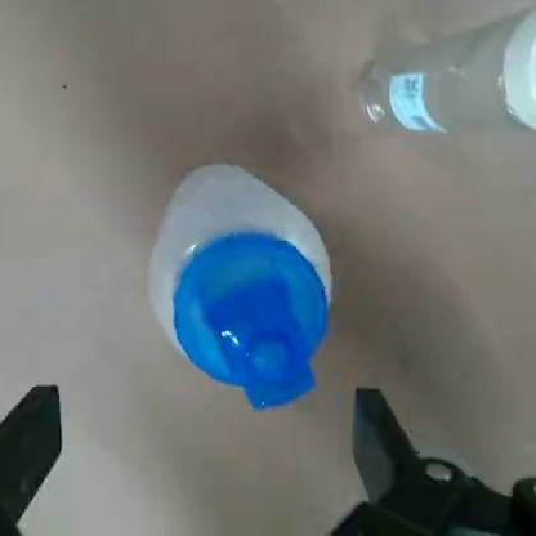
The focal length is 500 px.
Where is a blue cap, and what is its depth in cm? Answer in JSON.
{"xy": [250, 296], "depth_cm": 18.8}
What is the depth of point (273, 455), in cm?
49.0
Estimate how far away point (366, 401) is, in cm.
13.0
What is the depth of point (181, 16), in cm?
39.8
